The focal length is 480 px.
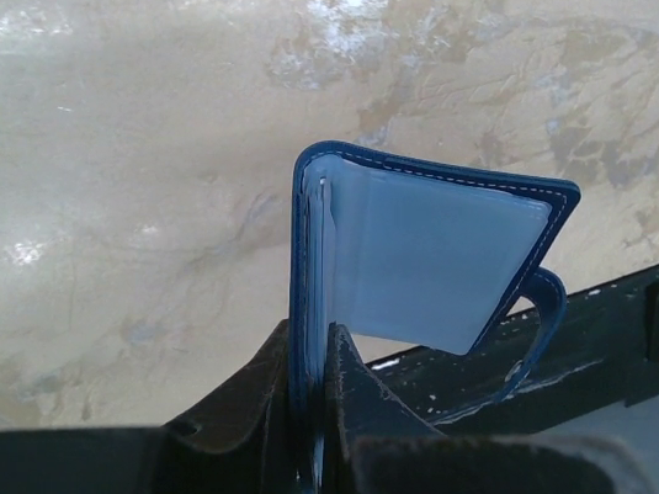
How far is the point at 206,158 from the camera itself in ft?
0.770

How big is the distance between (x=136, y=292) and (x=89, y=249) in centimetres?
3.2

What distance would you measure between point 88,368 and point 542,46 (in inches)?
11.90

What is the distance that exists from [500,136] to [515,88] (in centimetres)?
2.7

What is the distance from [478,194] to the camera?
0.454 ft

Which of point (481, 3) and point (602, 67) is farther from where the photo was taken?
point (602, 67)

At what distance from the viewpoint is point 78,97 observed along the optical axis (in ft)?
0.693

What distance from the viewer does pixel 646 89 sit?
282 millimetres

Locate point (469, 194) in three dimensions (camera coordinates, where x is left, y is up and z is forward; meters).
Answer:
(-0.041, 0.015, 0.139)

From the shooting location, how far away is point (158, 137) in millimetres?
226

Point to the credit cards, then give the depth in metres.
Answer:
[322, 245], 0.123 metres

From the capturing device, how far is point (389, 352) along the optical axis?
31.1 centimetres

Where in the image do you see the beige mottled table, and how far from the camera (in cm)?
(123, 134), 22.1 cm

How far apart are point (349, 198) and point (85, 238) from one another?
15.4cm

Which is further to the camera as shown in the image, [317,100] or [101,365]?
[101,365]

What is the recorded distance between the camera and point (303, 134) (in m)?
0.242

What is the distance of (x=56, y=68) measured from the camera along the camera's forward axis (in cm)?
20.5

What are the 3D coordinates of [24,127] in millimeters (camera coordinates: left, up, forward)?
(133, 52, 211)
